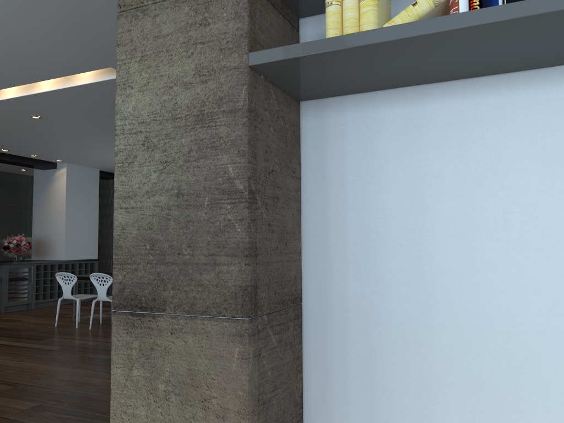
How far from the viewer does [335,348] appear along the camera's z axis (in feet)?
5.56

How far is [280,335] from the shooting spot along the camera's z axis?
62.1 inches

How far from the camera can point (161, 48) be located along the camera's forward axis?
1.58 meters

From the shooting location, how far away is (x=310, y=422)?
1.72 m

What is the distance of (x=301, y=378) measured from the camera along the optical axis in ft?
5.65

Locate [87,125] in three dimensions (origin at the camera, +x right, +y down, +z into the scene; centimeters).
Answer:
(-287, -127, 722)

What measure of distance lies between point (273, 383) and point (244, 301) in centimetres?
31

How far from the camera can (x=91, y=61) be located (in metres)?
4.71

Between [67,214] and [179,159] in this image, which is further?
[67,214]

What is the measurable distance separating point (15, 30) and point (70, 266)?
7.35 meters

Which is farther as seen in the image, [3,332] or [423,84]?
[3,332]

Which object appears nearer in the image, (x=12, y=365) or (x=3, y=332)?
(x=12, y=365)

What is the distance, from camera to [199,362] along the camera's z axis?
1.45 m

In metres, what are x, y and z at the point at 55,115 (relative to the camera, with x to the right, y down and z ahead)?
(-3.09, -1.30, 6.66)

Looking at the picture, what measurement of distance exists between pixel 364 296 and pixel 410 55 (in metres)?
0.79

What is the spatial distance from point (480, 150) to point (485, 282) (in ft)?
1.36

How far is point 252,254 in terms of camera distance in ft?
4.67

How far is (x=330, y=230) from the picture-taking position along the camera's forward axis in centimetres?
173

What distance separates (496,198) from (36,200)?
11003 millimetres

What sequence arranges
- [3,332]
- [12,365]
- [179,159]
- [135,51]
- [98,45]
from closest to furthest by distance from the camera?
[179,159] → [135,51] → [98,45] → [12,365] → [3,332]

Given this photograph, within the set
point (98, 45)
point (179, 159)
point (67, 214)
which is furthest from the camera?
point (67, 214)

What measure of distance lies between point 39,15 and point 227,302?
11.2 feet

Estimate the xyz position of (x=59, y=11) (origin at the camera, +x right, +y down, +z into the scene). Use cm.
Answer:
(-169, -152, 372)
